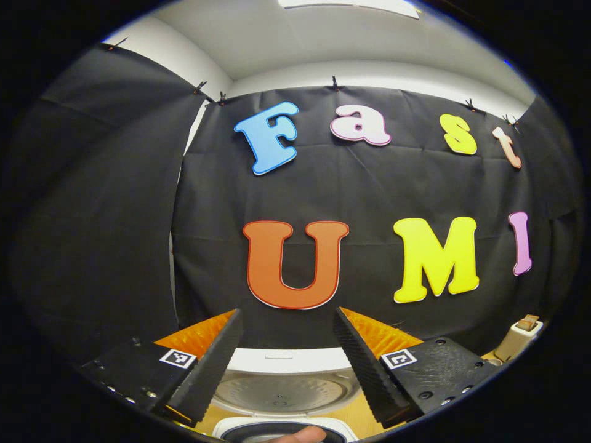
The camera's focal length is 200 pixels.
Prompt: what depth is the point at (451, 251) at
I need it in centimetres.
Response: 46.3

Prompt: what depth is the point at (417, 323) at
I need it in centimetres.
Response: 43.3

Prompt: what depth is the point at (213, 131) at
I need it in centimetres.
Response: 71.2

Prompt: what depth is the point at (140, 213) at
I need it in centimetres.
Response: 46.2

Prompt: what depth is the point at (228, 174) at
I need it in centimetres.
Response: 65.5

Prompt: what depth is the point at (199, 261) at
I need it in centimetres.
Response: 56.2

